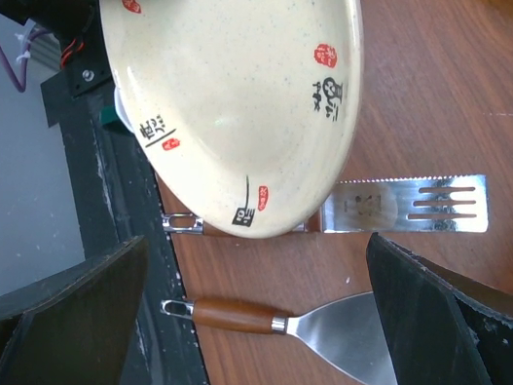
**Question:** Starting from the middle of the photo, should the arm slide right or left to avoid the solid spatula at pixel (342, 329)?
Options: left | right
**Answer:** left

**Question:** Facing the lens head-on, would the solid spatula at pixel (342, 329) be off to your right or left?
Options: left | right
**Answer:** left

